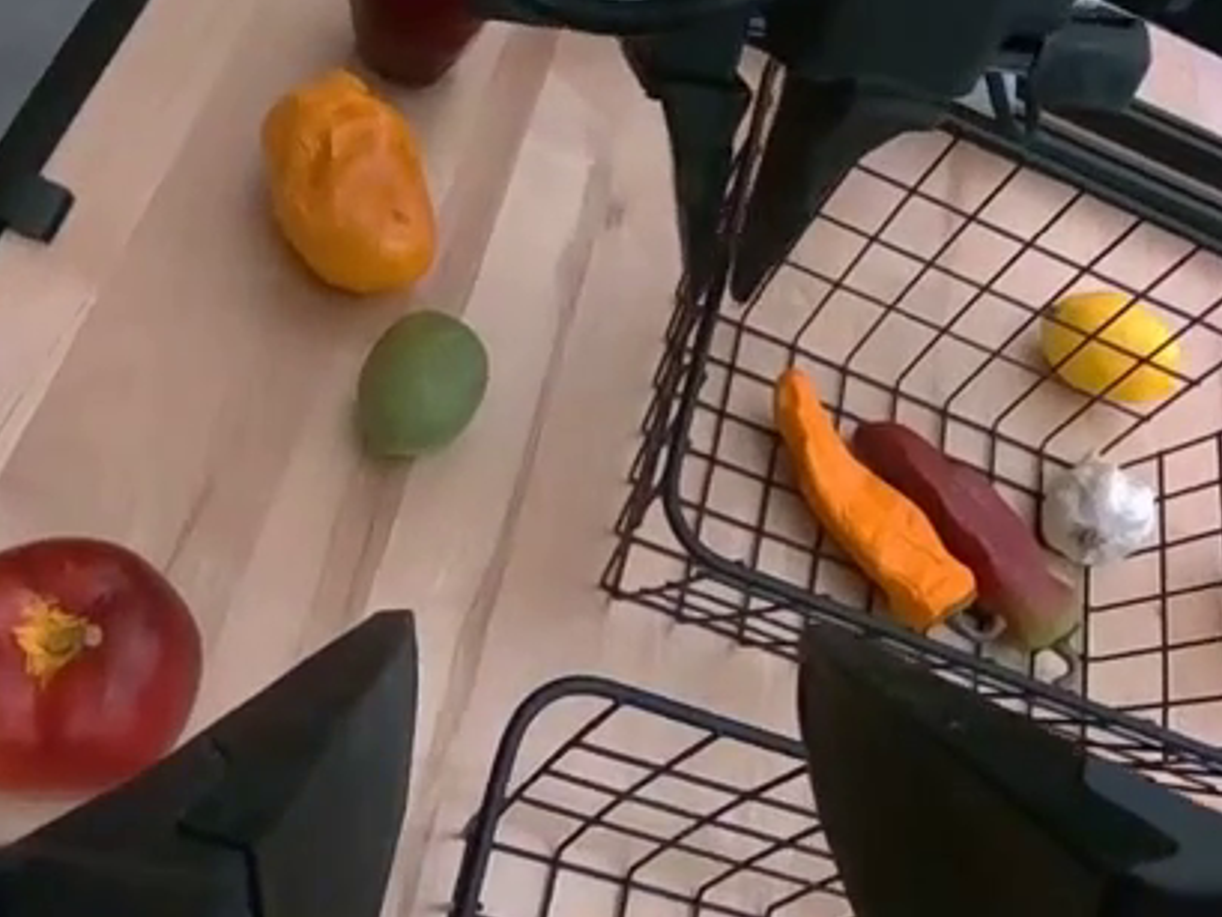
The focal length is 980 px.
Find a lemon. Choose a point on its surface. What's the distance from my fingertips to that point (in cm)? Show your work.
Where the fingertips would meet: at (624, 655), depth ≈ 10.9 cm
Lemon: at (1112, 342), depth ≈ 47.4 cm
Ahead = object depth - fingertip depth = 47.4 - 10.9 = 36.5 cm
Right of the fingertips ≈ 27.6 cm
Down from the fingertips ≈ -9.1 cm
Total distance = sqrt(ahead^2 + right^2 + down^2) = sqrt(36.5^2 + 27.6^2 + (-9.1)^2) = 46.7 cm
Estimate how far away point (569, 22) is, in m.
0.24
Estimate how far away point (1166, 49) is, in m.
0.65
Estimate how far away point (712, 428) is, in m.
0.44
